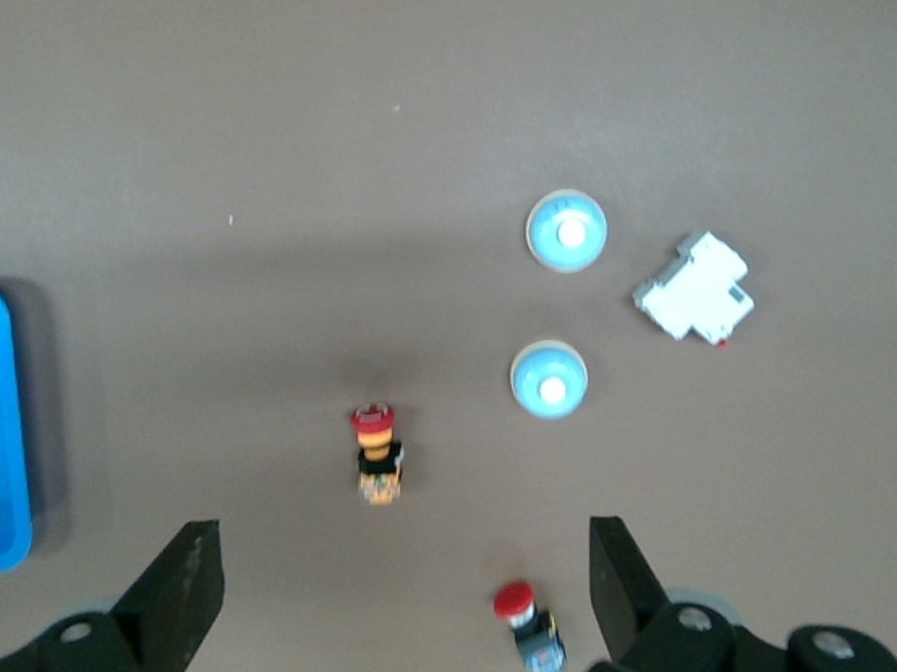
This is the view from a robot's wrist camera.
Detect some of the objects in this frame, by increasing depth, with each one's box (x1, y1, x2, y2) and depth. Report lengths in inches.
blue round container: [526, 189, 607, 274], 18.7 in
white toy vehicle: [633, 232, 755, 345], 18.9 in
blue round container: [510, 340, 588, 419], 19.8 in
toy figure: [350, 403, 403, 505], 20.7 in

